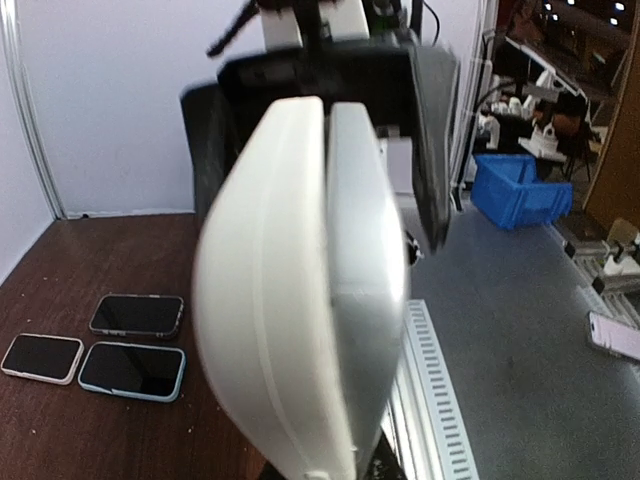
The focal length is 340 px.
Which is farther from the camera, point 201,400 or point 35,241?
point 35,241

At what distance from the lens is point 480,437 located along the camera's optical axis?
32.1 cm

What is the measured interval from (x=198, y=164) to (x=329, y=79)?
68 millimetres

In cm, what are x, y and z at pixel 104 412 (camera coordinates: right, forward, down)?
(-27.9, 32.1, 20.1)

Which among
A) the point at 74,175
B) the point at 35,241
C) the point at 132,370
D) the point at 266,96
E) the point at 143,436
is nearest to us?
the point at 266,96

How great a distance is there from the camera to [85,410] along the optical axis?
31.7 centimetres

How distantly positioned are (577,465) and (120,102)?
0.99m

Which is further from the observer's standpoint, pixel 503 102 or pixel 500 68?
pixel 503 102

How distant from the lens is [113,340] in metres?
0.41

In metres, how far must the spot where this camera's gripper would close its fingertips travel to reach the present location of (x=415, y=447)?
0.29

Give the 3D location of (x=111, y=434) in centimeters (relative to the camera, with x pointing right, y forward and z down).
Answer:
(-25.7, 30.0, 21.8)

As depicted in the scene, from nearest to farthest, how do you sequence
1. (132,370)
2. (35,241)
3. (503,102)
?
(132,370) < (35,241) < (503,102)

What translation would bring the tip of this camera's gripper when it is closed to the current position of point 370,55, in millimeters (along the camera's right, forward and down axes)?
(17, 33, -136)

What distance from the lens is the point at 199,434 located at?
32.0 cm

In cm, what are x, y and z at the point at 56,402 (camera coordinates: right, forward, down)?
(-36.3, 31.5, 20.3)

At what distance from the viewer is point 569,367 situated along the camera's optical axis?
38.6cm

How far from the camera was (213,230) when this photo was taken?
0.05m

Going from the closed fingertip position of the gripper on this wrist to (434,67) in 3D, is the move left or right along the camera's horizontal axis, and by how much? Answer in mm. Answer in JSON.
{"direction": "right", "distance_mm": 41}

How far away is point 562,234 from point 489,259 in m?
0.27

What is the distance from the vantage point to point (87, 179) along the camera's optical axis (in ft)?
2.22

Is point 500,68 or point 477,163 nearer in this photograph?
point 500,68

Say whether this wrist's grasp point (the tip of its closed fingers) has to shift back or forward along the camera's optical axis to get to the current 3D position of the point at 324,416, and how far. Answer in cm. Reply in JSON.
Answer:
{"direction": "back", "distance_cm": 4.2}

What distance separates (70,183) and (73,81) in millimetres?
267

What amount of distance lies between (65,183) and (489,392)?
99.9 cm

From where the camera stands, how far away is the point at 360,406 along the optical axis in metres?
0.06

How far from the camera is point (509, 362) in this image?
40.3cm

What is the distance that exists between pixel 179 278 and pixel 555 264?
2.326 ft
